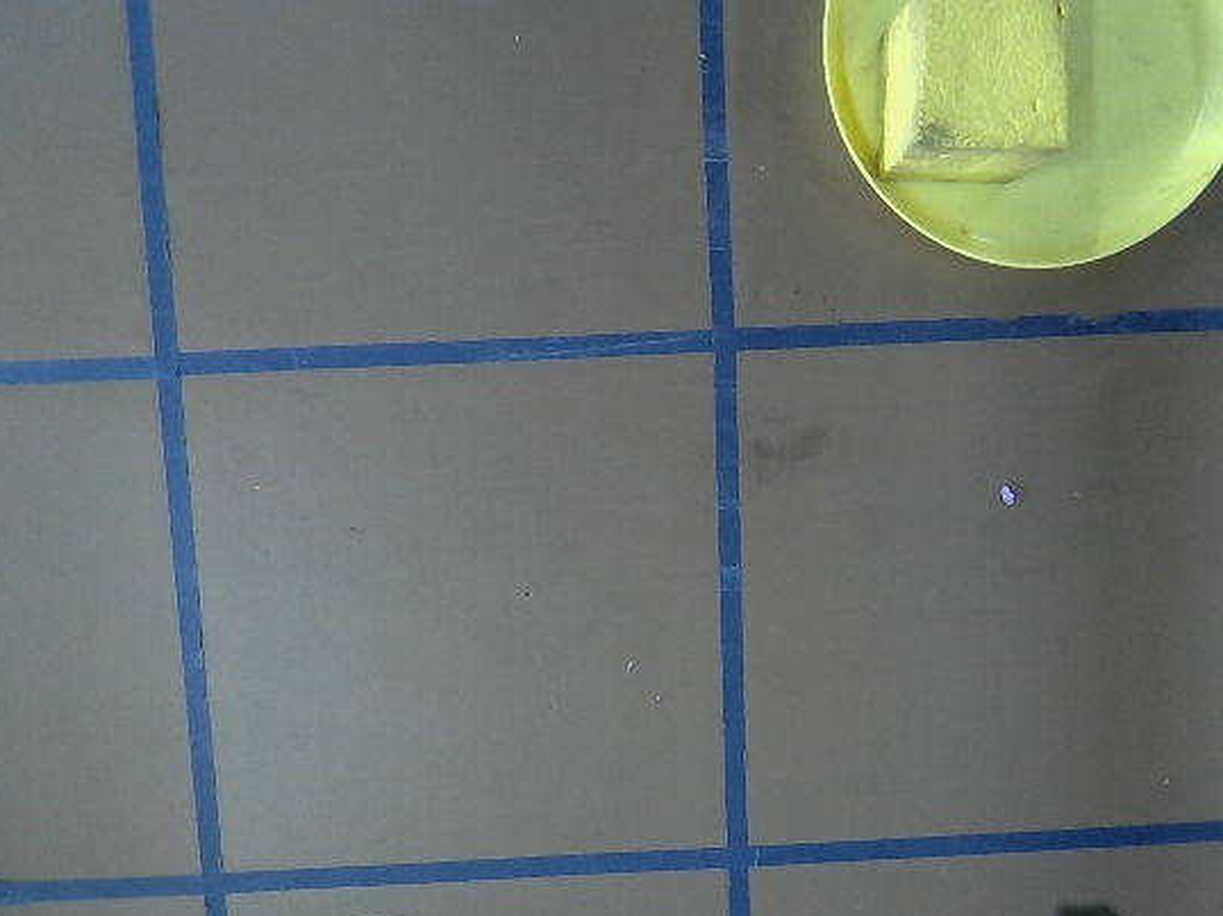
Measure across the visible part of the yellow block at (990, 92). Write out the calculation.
Physical size: about 7.1 cm
Opposite edges: (883, 92), (1067, 92)
Size in pixels = 1067 - 883 = 184 px
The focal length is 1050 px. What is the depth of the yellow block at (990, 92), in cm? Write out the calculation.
Depth = focal length * physical size / size in pixels = 1050 * 7.1 / 184 = 40.5 cm
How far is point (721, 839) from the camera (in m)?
0.493
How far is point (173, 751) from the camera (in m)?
0.482
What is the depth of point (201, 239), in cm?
45.4
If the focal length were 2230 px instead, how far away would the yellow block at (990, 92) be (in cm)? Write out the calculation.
Depth = focal length * physical size / size in pixels = 2230 * 7.1 / 184 = 86.0 cm
